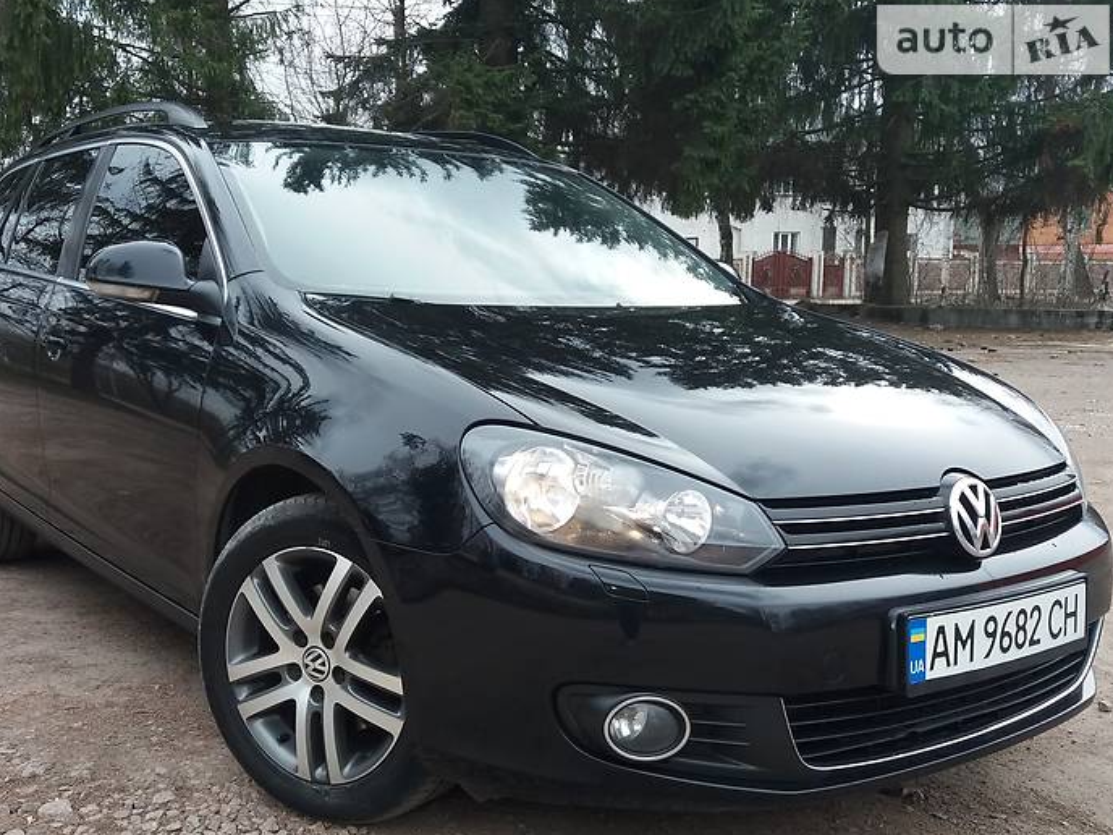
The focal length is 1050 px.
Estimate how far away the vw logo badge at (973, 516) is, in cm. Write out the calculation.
Edges: (966, 474), (983, 559)
Physical size ≈ 14.9 cm
Apparent size = √((983 - 966)² + (559 - 474)²) = 87 px
Depth = focal length × physical size / apparent size = 1050 × 14.9 / 87 = 179.8 cm
